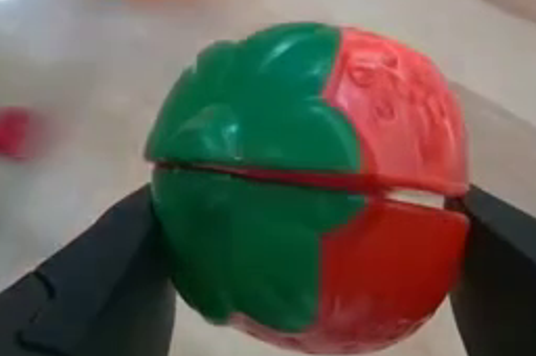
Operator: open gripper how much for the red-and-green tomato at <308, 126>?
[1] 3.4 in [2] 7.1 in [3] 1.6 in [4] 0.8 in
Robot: [3]
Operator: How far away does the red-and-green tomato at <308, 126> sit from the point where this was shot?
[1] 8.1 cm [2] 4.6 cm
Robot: [1]
